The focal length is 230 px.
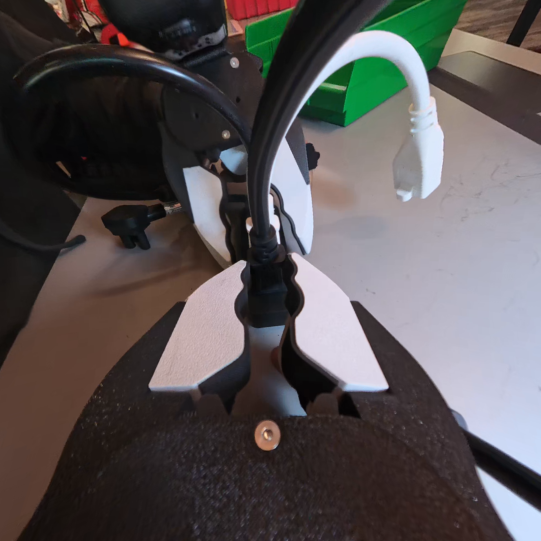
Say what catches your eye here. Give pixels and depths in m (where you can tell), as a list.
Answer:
- white cord (348,52)
- pale grey table (410,292): 0.177 m
- black three-prong plug (128,222): 0.214 m
- green bin (366,79): 0.298 m

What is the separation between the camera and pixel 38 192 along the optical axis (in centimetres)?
26.0

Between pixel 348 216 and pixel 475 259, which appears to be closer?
pixel 475 259

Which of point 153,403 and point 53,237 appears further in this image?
point 53,237

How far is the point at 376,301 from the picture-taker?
0.580 feet

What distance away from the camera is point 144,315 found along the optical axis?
198 mm

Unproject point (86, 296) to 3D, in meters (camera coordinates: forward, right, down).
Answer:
(0.219, -0.177, 0.025)

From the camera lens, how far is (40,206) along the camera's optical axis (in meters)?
0.257

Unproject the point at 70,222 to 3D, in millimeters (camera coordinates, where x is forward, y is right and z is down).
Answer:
(291, -257, -62)

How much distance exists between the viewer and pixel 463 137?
282 mm

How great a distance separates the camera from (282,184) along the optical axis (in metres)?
0.171

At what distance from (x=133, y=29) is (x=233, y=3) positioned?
0.849 meters

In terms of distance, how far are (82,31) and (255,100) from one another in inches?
166.64

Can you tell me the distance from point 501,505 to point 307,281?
144 millimetres

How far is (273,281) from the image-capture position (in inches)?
5.33

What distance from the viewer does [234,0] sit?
0.622 metres

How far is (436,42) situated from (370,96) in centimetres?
16.6

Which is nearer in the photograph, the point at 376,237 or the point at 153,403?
the point at 153,403
